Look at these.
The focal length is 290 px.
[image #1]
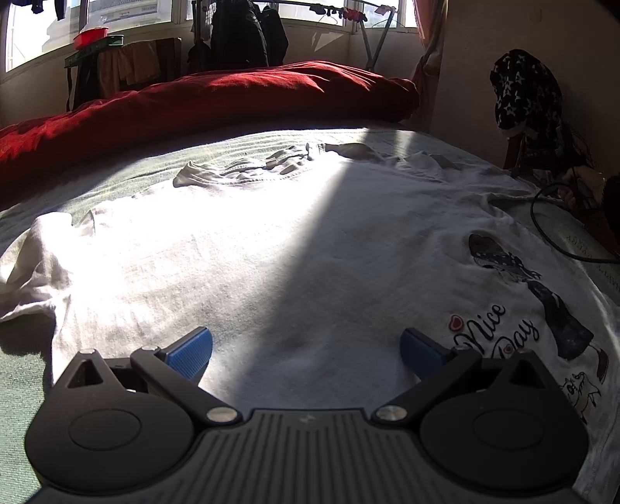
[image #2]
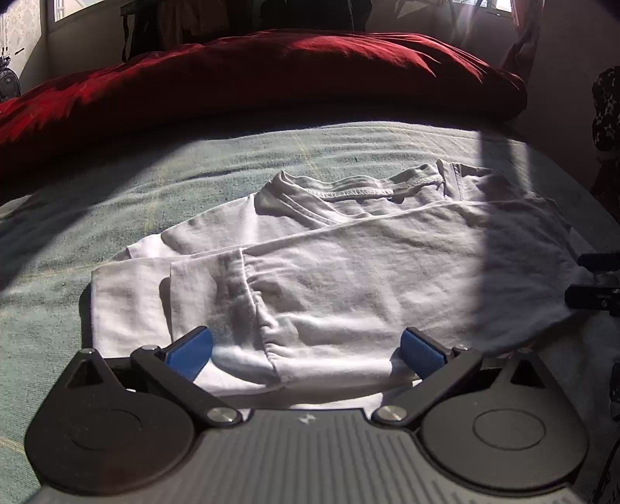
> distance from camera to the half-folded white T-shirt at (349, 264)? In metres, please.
0.178
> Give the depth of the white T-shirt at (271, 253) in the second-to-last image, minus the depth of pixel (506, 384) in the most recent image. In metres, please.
0.146
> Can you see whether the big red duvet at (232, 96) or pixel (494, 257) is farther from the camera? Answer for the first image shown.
big red duvet at (232, 96)
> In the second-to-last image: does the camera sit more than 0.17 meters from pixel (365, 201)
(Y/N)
Y
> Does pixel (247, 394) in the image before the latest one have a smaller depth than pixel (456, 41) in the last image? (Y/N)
Y
